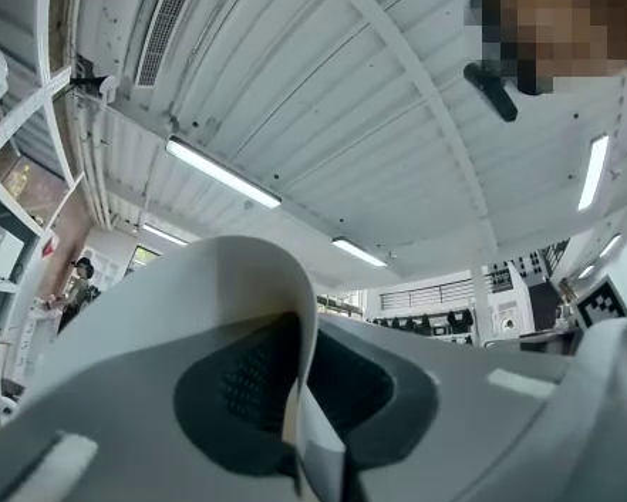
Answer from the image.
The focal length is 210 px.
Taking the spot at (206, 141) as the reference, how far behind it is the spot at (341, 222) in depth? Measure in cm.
The front-to-back separation from the spot at (206, 141) back to the spot at (341, 222) is 121 cm.
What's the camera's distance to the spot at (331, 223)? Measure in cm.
The camera is separated from the spot at (331, 223) by 311 cm.
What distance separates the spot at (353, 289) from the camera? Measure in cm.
The range from the camera to the spot at (353, 289) is 554 cm.
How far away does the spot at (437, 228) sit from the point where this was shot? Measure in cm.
In camera coordinates, the spot at (437, 228) has a depth of 298 cm.
